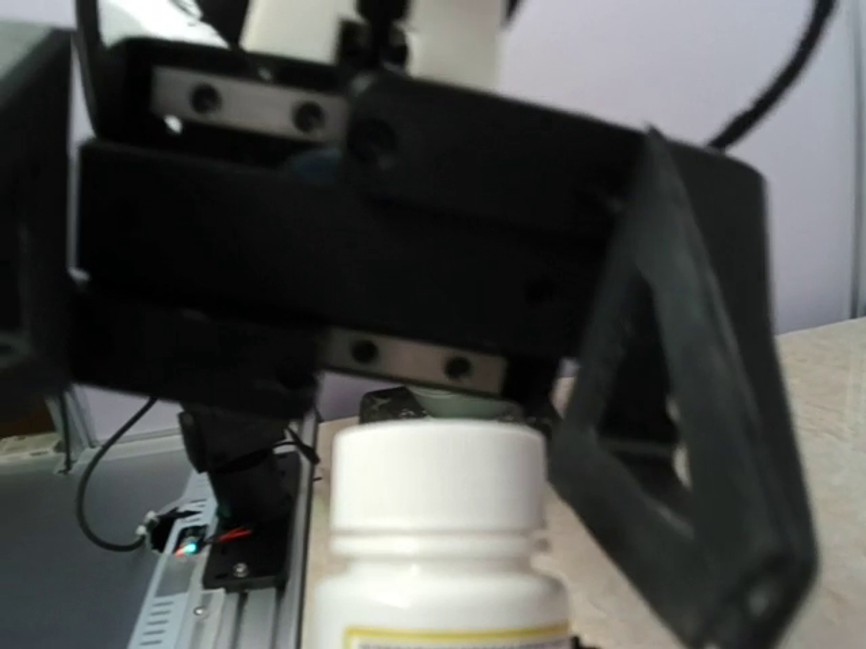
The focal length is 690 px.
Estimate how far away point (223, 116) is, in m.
0.123
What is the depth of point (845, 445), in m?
0.560
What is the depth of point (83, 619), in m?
0.492
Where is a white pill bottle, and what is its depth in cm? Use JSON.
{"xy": [436, 542], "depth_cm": 7.4}
